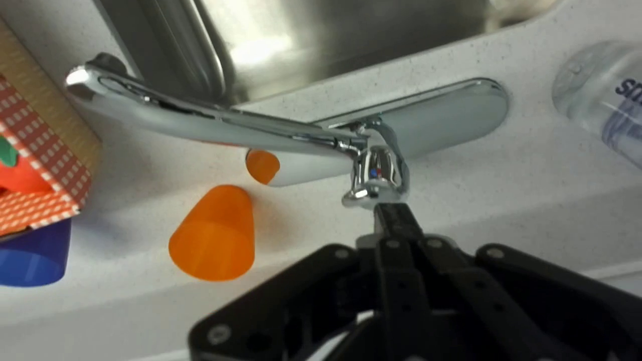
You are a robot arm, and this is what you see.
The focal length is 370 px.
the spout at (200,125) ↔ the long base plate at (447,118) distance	22.5 centimetres
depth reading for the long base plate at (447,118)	34.0 centimetres
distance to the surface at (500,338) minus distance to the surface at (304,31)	-27.9 centimetres
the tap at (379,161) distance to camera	23.5 centimetres
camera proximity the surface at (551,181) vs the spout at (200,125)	the spout at (200,125)
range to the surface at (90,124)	35.4 centimetres
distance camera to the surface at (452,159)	38.2 centimetres
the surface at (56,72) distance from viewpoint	32.7 centimetres
